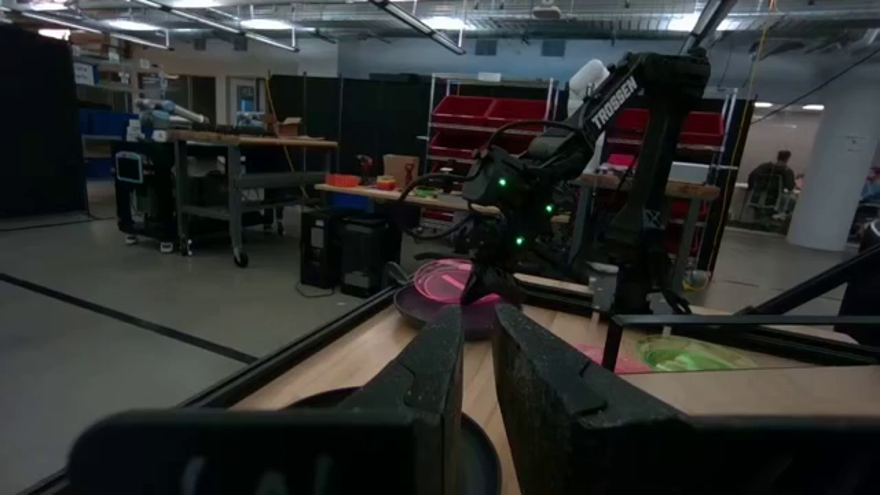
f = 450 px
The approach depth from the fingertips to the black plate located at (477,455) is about 19 centimetres.
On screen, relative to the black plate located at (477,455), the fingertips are higher.
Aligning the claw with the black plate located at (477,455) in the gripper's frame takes 2 centimetres to the right and 23 centimetres down.
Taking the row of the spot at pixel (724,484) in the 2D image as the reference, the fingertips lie above it.
